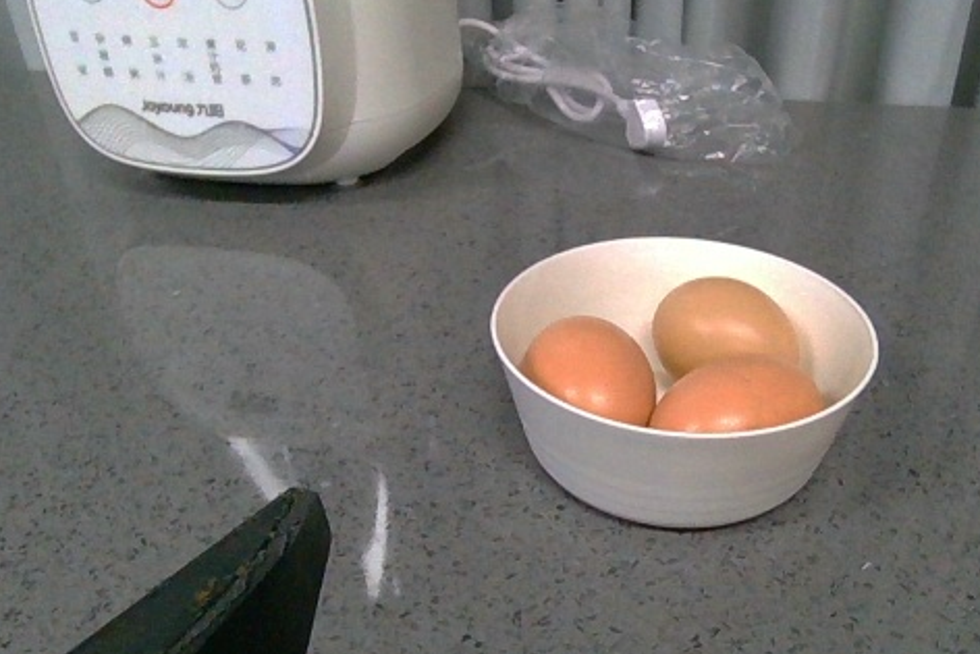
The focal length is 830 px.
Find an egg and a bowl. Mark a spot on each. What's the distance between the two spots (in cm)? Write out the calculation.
Egg: at (582, 360), depth: about 25.0 cm
Bowl: at (646, 476), depth: about 22.6 cm
Difference across the image: about 3.6 cm
Depth difference = 25.0 - 22.6 = 2.4 cm
Distance = sqrt(difference across the image^2 + depth difference^2) = sqrt(3.6^2 + 2.4^2) = 4.3 cm
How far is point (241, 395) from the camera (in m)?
0.304
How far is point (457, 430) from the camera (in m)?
0.287
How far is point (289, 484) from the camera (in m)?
0.263
